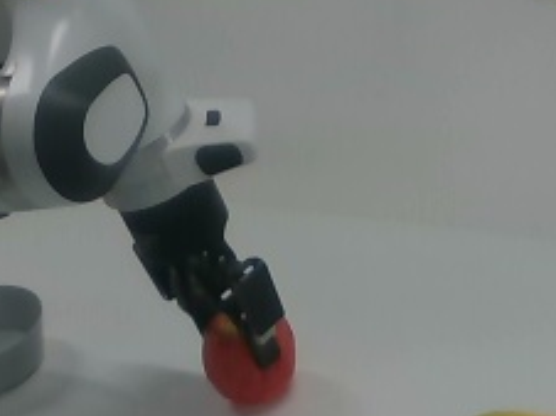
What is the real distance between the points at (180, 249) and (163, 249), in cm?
1.3
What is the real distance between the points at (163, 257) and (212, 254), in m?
0.037
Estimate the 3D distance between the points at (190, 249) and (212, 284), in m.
0.044
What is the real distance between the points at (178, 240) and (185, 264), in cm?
5.3
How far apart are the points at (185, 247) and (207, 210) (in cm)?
3.2
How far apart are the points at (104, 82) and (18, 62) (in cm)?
5.8
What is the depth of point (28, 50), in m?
0.970
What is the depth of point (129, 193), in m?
1.068
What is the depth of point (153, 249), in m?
1.108
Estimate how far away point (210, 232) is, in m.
1.106
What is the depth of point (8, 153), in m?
0.952
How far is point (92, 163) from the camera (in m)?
0.960
